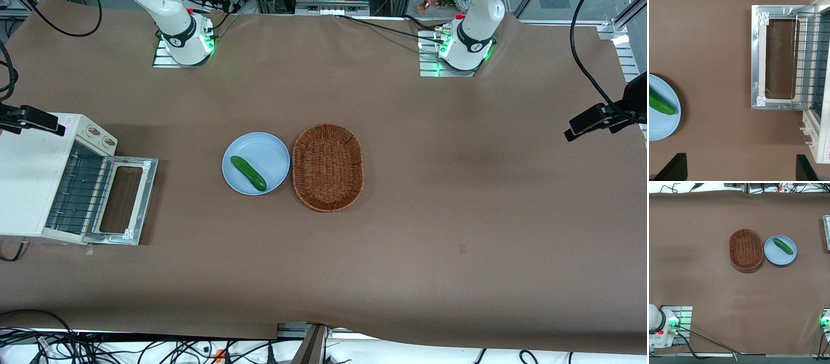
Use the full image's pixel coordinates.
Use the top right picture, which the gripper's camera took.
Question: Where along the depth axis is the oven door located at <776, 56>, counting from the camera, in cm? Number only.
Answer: 54.5

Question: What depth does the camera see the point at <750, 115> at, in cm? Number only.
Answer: 60.2

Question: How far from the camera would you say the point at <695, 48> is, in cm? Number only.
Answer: 56.2

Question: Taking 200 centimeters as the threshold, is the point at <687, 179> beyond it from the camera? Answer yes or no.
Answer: no

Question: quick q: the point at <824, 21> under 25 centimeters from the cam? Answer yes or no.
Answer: no

